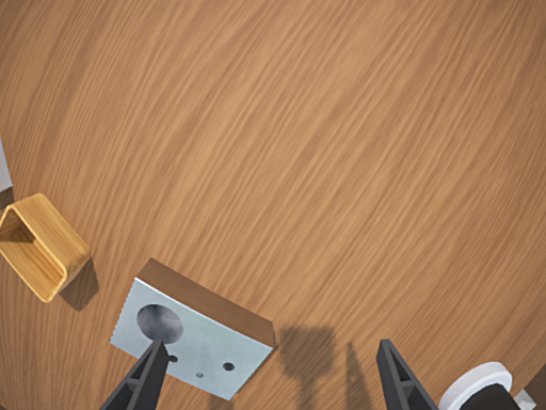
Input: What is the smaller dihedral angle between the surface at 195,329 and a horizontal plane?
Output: 0°.
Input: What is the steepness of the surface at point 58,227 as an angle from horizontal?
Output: 90°.
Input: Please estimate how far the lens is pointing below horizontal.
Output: 75°.
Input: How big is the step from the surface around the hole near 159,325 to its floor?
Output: 2.9 cm.
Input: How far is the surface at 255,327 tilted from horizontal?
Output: 90°.
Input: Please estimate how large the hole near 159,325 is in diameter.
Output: 3.2 cm.
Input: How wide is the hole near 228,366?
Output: 0.8 cm.
